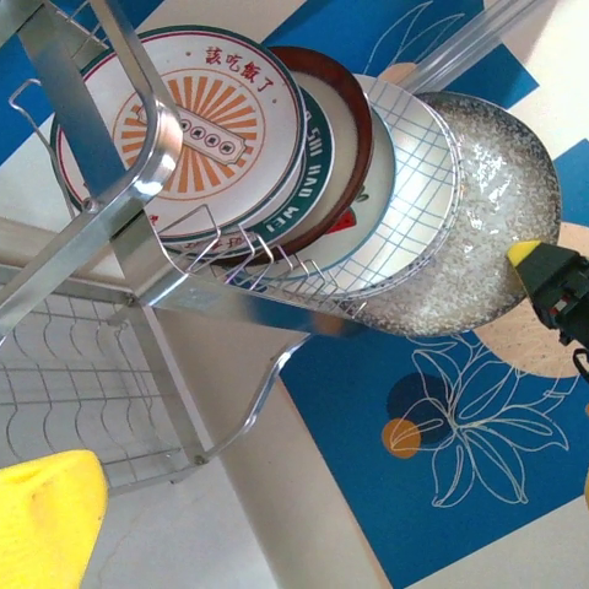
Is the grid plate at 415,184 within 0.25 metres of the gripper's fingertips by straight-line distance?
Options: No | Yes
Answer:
No
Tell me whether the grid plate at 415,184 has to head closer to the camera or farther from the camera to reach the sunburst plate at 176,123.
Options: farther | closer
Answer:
closer
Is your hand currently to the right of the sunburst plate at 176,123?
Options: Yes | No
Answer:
Yes
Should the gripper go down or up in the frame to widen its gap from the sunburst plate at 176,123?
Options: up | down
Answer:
down
